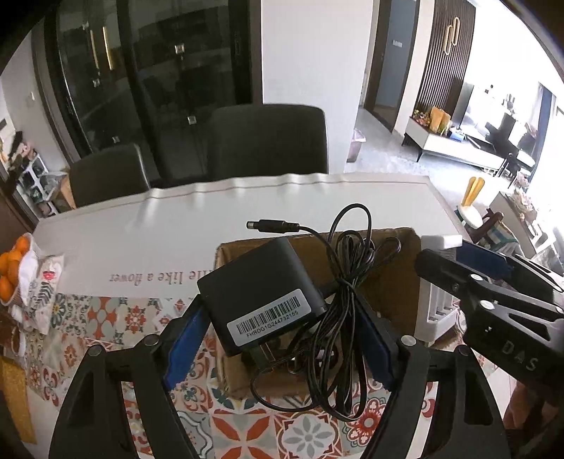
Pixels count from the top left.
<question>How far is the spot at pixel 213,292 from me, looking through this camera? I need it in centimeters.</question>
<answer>9.9</answer>
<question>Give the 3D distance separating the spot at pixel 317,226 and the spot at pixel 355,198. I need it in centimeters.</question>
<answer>13.3</answer>
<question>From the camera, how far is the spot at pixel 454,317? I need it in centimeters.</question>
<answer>12.3</answer>
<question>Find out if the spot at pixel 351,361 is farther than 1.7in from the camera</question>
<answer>Yes.</answer>
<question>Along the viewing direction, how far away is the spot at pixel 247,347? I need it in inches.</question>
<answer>3.5</answer>
